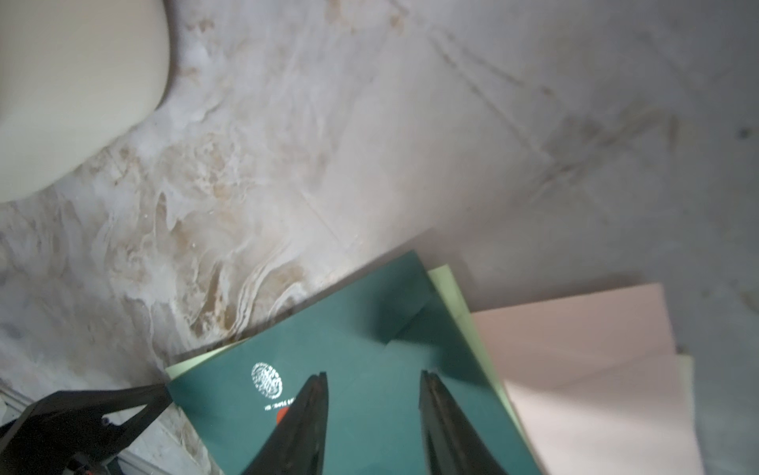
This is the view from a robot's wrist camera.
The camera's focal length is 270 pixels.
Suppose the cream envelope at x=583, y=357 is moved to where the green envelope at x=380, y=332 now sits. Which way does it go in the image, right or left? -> left
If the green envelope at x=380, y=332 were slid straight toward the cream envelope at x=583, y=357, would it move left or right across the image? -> right
